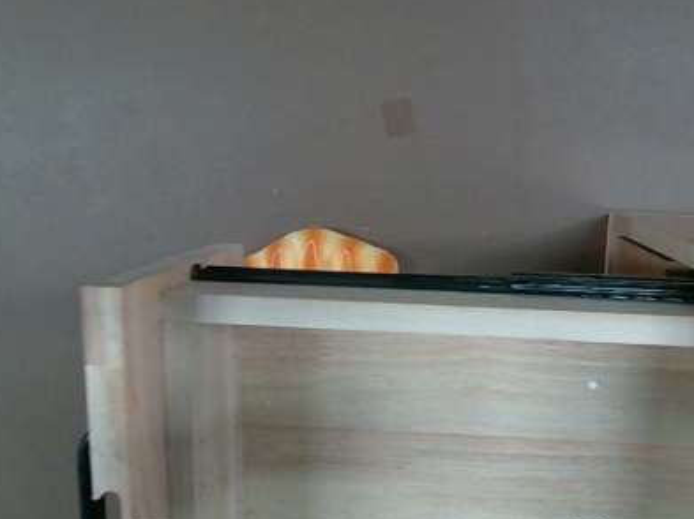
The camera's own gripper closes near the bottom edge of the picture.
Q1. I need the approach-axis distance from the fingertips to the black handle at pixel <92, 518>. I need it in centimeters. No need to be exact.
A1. The black handle at pixel <92, 518> is 16 cm ahead.

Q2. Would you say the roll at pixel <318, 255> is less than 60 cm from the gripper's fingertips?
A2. yes

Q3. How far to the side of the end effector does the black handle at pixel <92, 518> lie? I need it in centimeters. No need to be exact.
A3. That's 15 cm left.

